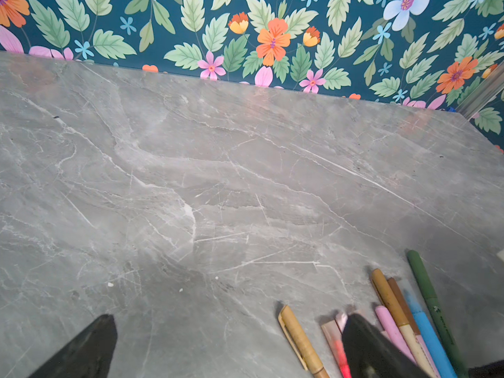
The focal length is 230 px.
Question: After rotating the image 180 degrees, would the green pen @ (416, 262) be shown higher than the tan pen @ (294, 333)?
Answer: no

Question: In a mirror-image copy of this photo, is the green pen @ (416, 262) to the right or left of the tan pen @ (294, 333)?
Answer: left

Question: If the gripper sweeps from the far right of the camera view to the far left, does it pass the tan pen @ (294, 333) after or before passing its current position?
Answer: before

